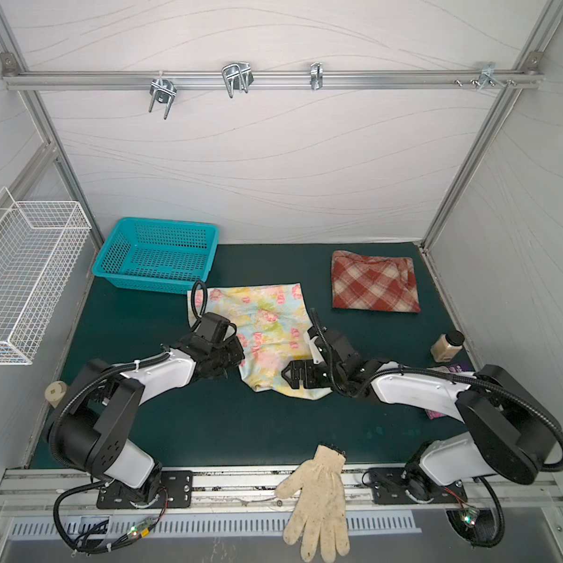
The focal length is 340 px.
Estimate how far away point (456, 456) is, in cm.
56.1
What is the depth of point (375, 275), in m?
1.110
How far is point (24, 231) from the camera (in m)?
0.802
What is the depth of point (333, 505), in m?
0.724
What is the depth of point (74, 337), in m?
1.013
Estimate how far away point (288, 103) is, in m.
0.893
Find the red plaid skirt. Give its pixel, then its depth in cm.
(372, 283), 109.9 cm
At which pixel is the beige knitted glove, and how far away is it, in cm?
(316, 520), 71.4 cm
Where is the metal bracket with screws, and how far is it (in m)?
(487, 76), 0.785 m
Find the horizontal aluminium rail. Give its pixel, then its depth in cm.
(252, 79), 78.7 cm
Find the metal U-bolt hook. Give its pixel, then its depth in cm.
(163, 89), 80.4 cm
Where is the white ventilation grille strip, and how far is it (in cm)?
(19, 527), 71.0 cm
